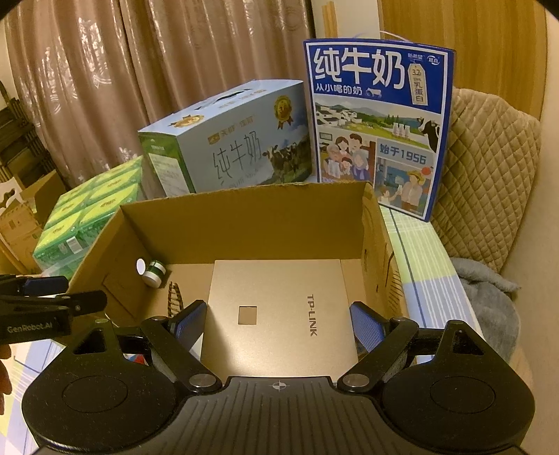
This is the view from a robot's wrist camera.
- What's the distance to pixel (x=257, y=251) from the camera position in cm? Format: JSON
- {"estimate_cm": 35.8}
- Which object has the greater depth, pixel (x=163, y=397) or pixel (x=195, y=99)? Format: JSON
- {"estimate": "pixel (x=195, y=99)"}
- nearer the camera? pixel (x=187, y=67) or pixel (x=242, y=105)
Format: JSON
- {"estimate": "pixel (x=242, y=105)"}
- distance camera pixel (x=369, y=140)
I need it in cm. Format: JSON
- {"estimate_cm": 36.8}
